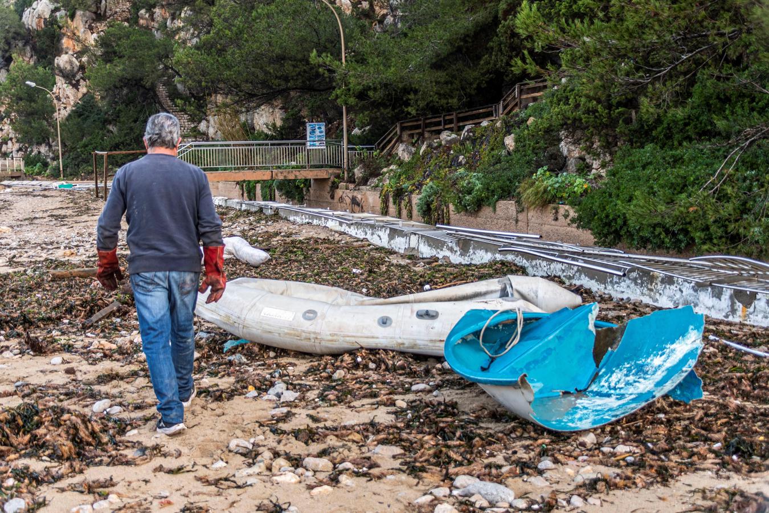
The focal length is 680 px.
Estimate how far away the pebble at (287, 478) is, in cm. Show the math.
Endpoints: (271, 477), (299, 477)
Real size ≈ 15.3 cm
Size in pixels = 299 - 271 = 28 px
Distance from the camera = focal length * real size / size in pixels = 680 * 15.3 / 28 = 371.6 cm
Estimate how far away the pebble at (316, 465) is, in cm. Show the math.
Endpoints: (302, 463), (333, 465)
Real size ≈ 17.8 cm
Size in pixels = sqrt((333 - 302)^2 + (465 - 463)^2) = 31 px
Distance from the camera = focal length * real size / size in pixels = 680 * 17.8 / 31 = 390.5 cm
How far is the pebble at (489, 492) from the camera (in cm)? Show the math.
Endpoints: (464, 487), (513, 499)
Real size ≈ 25.5 cm
Size in pixels = sqrt((513 - 464)^2 + (499 - 487)^2) = 50 px
Distance from the camera = focal length * real size / size in pixels = 680 * 25.5 / 50 = 346.8 cm
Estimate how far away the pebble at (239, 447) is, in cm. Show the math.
Endpoints: (228, 443), (252, 449)
Real size ≈ 14.8 cm
Size in pixels = sqrt((252 - 228)^2 + (449 - 443)^2) = 25 px
Distance from the camera = focal length * real size / size in pixels = 680 * 14.8 / 25 = 402.6 cm
